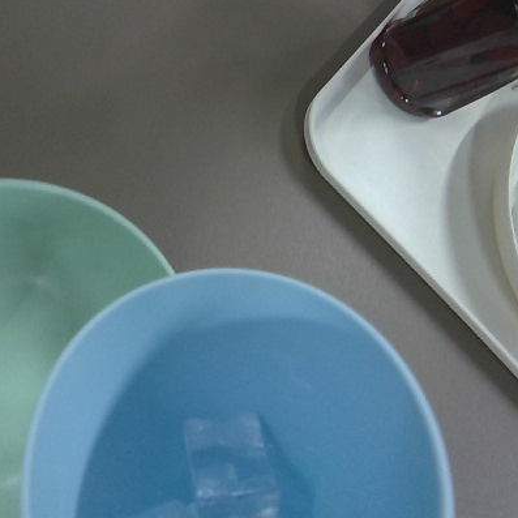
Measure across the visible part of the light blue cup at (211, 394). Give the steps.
Physical span ~ 8.1 cm
Endpoints: (43, 394), (422, 394)
Span in pixels = 422 - 43 = 379 px
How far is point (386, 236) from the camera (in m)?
0.33
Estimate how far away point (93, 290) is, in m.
0.25
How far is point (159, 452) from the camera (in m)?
0.16
